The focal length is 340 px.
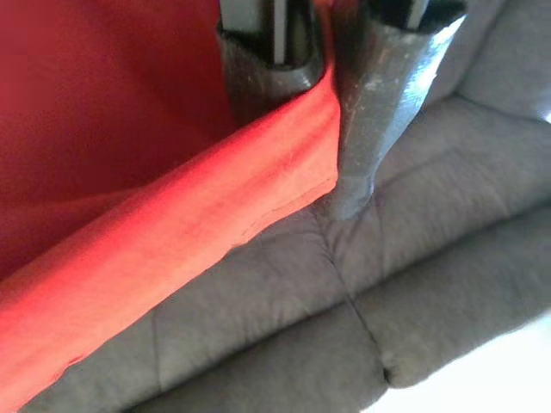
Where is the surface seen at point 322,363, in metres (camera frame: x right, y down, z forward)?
(0.090, 0.314, 0.689)

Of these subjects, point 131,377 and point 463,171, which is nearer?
point 131,377

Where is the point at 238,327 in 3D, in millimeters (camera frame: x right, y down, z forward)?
(-85, 247, 710)

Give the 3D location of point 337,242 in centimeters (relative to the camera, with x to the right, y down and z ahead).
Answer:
(13.6, 7.3, 77.2)

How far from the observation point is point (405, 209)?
0.769 m

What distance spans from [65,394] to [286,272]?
0.489 meters

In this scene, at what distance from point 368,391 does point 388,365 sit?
70 mm

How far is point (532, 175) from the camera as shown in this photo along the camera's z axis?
806 millimetres

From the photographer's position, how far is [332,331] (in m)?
0.721

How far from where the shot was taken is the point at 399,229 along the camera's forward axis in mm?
767

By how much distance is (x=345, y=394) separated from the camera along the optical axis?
2.242 feet

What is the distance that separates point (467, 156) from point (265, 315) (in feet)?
1.963

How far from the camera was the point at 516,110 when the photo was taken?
0.819 metres

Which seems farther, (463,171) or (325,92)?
(463,171)

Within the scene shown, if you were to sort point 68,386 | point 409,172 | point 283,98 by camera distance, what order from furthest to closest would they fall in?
point 409,172, point 68,386, point 283,98

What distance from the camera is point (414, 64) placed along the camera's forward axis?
64 mm

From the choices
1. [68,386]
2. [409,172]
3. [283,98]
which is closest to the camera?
[283,98]

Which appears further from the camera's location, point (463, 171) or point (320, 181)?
point (463, 171)

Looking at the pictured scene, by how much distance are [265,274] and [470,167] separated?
54.3 centimetres

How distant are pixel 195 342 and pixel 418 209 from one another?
56.9 cm

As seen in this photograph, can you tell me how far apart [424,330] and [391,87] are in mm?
756

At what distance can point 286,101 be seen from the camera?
0.193 feet

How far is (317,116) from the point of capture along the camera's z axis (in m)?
0.060
